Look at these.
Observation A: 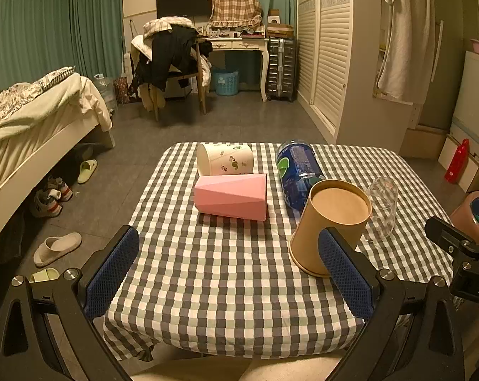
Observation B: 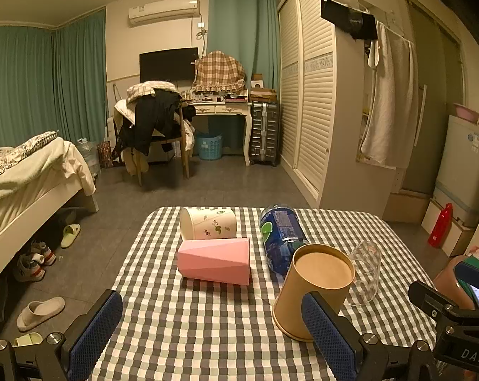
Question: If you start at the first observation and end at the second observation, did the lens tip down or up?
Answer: up

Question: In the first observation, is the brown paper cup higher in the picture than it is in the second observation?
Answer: yes

